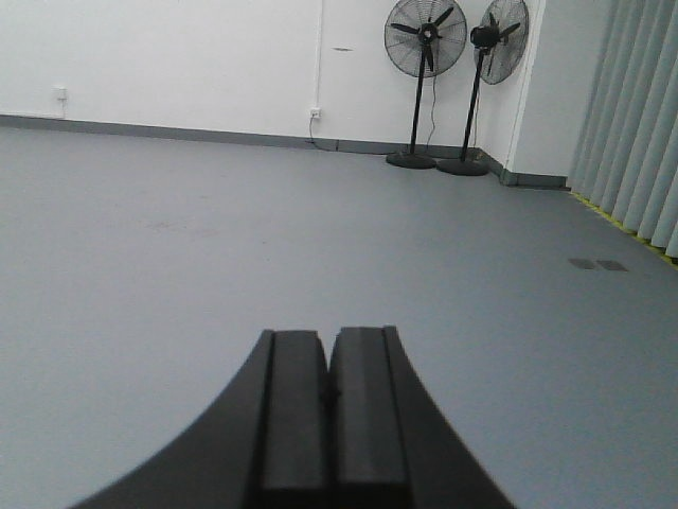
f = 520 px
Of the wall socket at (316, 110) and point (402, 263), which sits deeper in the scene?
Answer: the wall socket at (316, 110)
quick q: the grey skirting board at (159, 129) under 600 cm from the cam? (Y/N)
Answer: Y
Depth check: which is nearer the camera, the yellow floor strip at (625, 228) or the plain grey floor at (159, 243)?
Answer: the plain grey floor
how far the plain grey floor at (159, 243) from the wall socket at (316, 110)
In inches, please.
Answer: approx. 83.3 in
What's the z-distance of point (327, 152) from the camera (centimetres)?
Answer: approx. 417.9 cm
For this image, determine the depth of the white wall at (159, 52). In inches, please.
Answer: approx. 156.2 in
